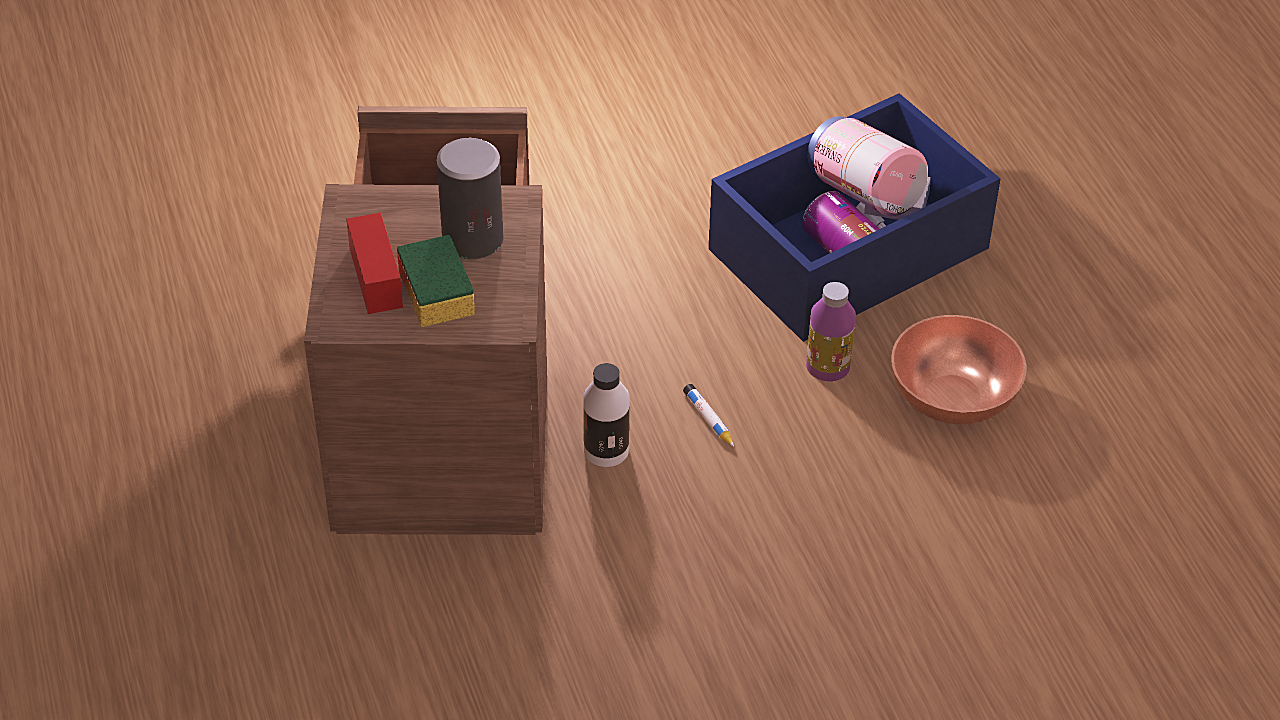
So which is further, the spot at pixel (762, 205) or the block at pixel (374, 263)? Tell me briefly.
Probably the spot at pixel (762, 205).

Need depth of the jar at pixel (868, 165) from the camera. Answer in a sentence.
Its depth is about 2.76 meters.

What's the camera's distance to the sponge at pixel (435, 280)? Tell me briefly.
Around 2.35 meters.

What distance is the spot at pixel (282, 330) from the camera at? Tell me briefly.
2.78 meters from the camera.

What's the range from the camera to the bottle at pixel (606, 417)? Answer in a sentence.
Its depth is about 2.57 meters.

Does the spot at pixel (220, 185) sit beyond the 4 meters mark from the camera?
no

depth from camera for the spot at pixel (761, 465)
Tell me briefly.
2.64 meters.

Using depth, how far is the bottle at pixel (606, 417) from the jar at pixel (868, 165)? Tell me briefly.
approx 0.48 meters

